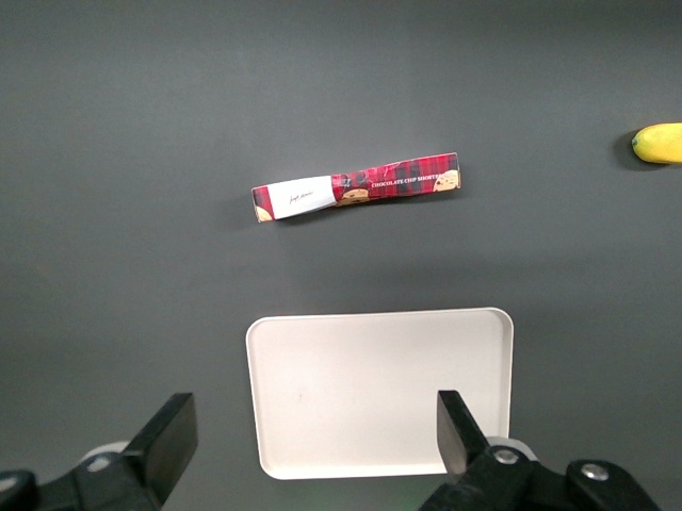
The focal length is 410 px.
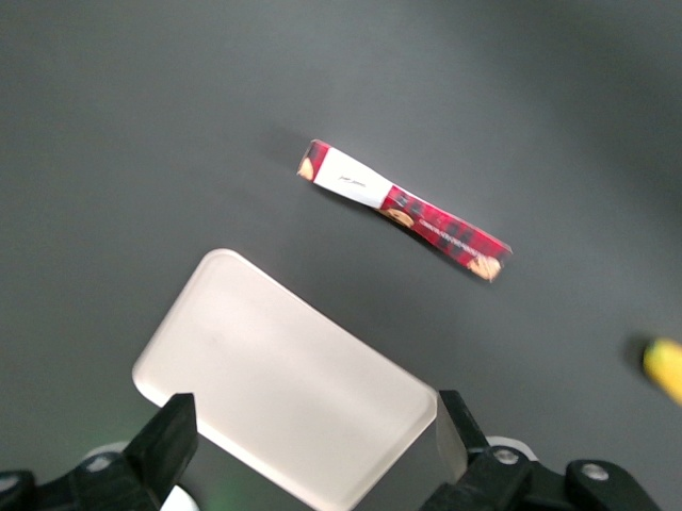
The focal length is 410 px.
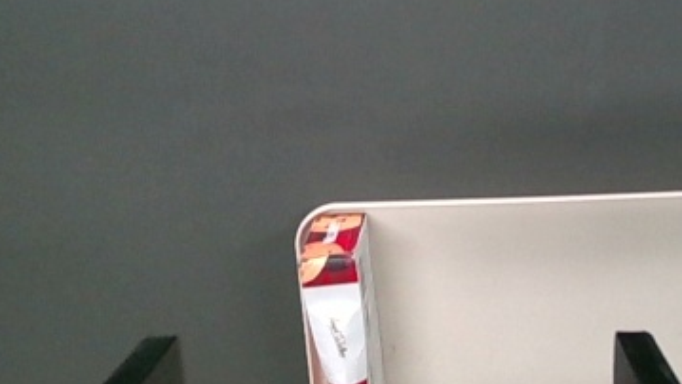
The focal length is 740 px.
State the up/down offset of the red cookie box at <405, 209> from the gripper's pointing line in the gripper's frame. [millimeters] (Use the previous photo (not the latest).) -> up: 58 mm
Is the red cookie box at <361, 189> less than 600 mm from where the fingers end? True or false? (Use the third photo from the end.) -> true
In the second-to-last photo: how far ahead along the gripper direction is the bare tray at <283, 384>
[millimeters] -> 395 mm
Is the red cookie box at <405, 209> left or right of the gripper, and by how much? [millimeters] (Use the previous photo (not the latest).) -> right: 88 mm
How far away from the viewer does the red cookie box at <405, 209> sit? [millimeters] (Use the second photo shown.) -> 500 mm
